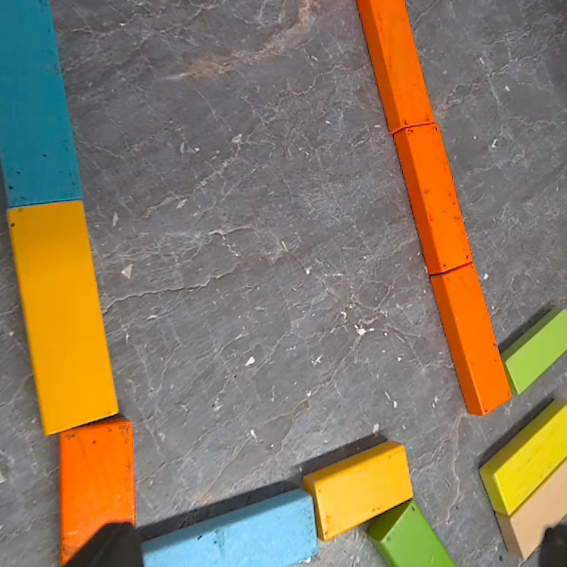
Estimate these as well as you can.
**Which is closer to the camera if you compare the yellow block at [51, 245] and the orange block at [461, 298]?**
the yellow block

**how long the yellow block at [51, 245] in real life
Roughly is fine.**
0.09 meters

